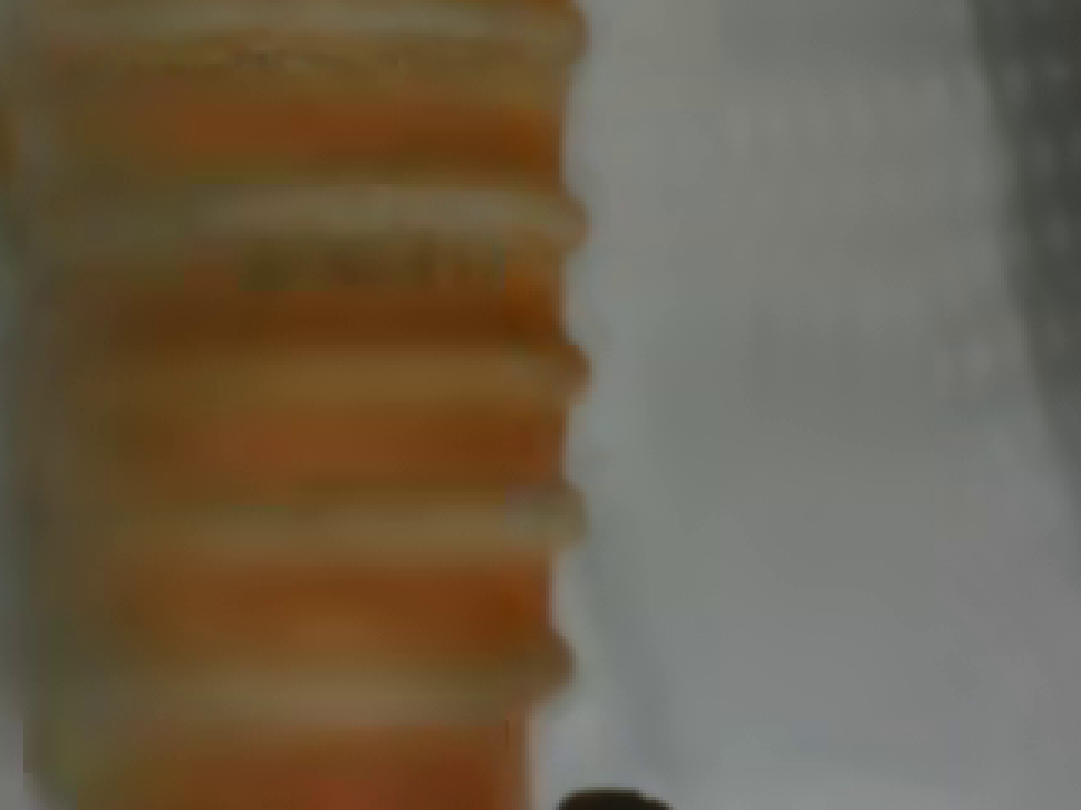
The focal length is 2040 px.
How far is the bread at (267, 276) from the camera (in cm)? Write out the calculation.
Actual span ≈ 6.1 cm
Endpoints: (13, 278), (565, 274)
Span in pixels = √((565 − 13)² + (278 − 274)²) = 552 px
Depth = focal length × actual span ÷ span in pixels = 2040 × 6.1 ÷ 552 = 22.5 cm
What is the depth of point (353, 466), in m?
0.208
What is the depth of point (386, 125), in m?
0.211
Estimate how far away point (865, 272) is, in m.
0.268
